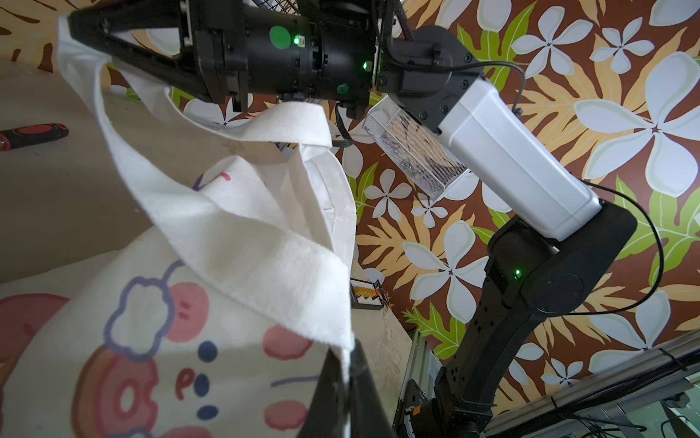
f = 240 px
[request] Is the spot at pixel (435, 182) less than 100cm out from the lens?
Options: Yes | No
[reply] Yes
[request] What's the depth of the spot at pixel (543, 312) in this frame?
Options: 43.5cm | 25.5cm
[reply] 25.5cm
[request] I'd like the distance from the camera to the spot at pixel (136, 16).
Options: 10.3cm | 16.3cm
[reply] 16.3cm
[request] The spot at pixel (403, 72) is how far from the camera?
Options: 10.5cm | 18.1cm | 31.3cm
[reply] 18.1cm
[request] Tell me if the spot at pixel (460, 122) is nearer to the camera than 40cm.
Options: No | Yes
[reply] Yes
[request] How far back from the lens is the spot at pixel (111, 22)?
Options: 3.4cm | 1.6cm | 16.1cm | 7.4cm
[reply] 16.1cm
